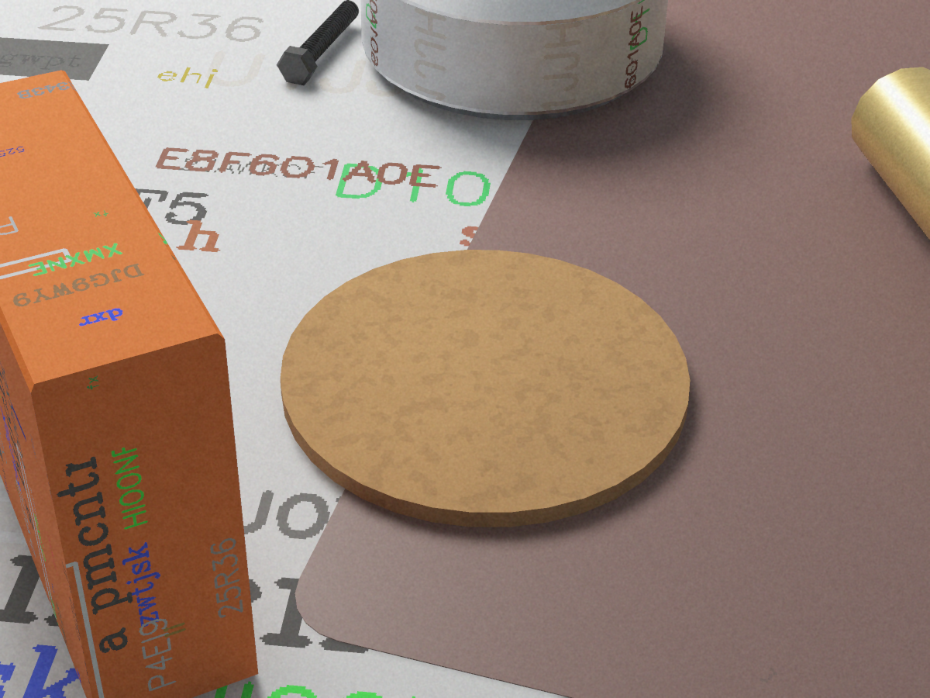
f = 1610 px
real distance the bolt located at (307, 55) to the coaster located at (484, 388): 14 cm
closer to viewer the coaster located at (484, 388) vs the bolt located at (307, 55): The coaster
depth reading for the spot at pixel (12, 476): 29 cm
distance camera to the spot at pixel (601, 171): 41 cm
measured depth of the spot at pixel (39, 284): 24 cm
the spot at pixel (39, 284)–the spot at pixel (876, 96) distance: 23 cm
